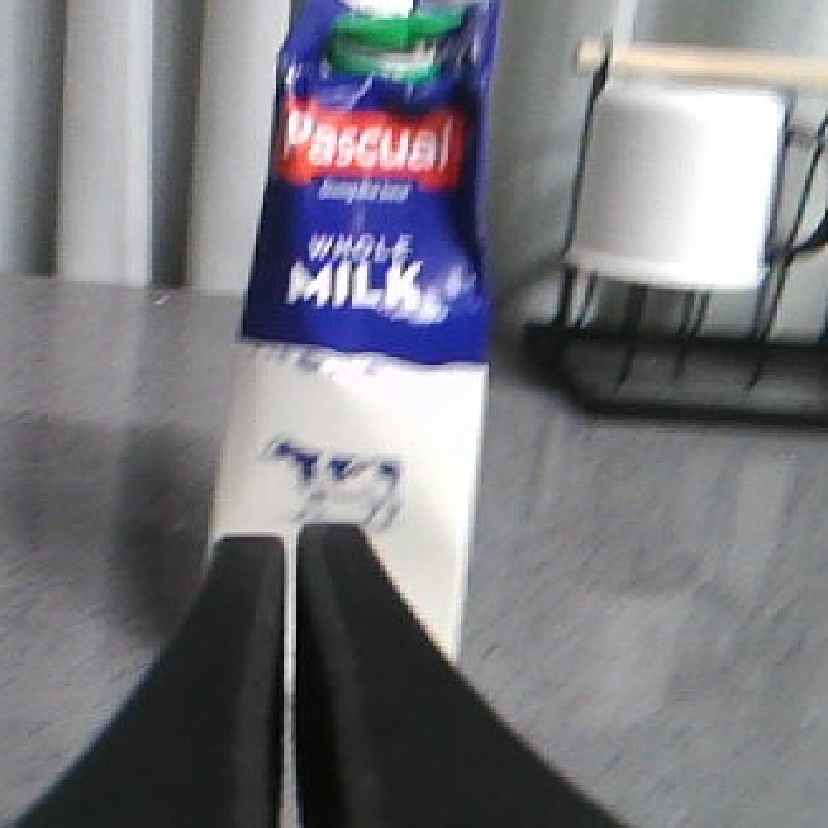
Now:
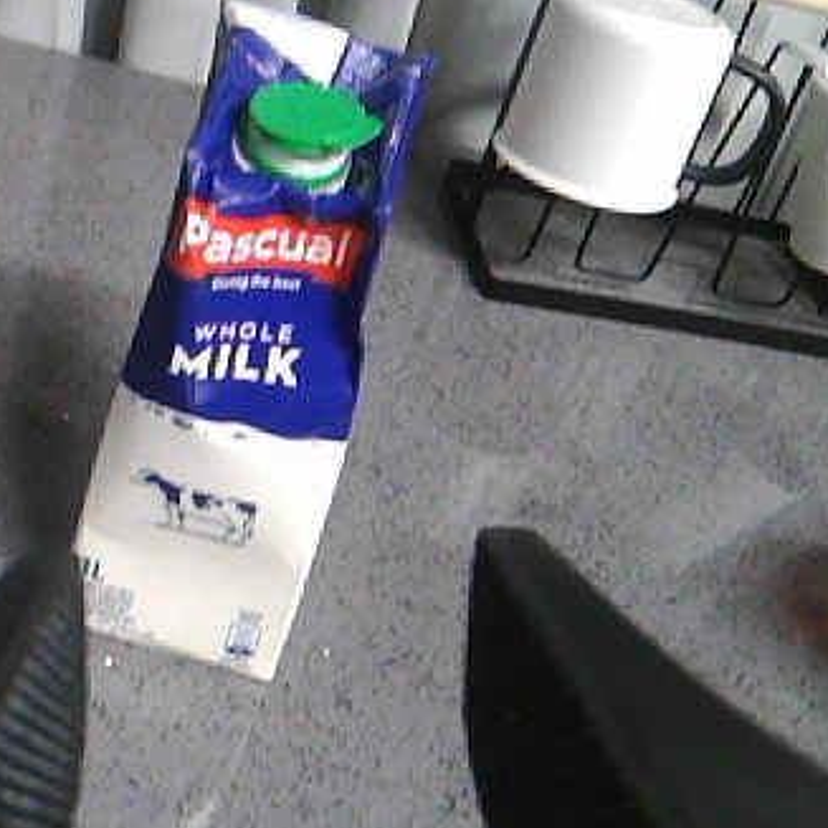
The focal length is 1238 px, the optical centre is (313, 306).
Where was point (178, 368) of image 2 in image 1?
[296, 295]
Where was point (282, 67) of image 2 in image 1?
[359, 11]
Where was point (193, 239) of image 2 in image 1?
[296, 138]
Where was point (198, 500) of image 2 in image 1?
[337, 468]
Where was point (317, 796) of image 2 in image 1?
hidden
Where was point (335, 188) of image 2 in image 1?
[428, 87]
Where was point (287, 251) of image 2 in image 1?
[390, 155]
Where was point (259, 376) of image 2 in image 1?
[381, 300]
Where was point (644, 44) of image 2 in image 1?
[693, 115]
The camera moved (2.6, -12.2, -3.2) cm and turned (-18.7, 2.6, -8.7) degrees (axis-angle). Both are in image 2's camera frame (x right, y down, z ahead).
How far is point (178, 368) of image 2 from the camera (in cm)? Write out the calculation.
In image 1: (296, 295)
Lens distortion: small
Corrected for the turn = (296, 295) rotated by (18.7, -2.6, 8.7) degrees = (271, -131)
Parallax in y = -131 − 368 = -499 px
Pixels from centre = -131 − 306 = -437 px
Depth = (focal length × move down − pixels from centre × move ahead) / parallax = (1238 × (-12.2) − (-437) × (-3.2)) / (-499) = (-15103.6 − 1398.4) / (-499) = -16502 / (-499) = 33.1 cm
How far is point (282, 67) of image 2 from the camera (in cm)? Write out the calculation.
In image 1: (359, 11)
Lens distortion: small
Corrected for the turn = (359, 11) rotated by (18.7, -2.6, 8.7) degrees = (389, -460)
Parallax in y = -460 − 67 = -527 px
Pixels from centre = -460 − 306 = -766 px
Depth = (focal length × move down − pixels from centre × move ahead) / parallax = (1238 × (-12.2) − (-766) × (-3.2)) / (-527) = (-15103.6 − 2451.2) / (-527) = -17554.8 / (-527) = 33.3 cm
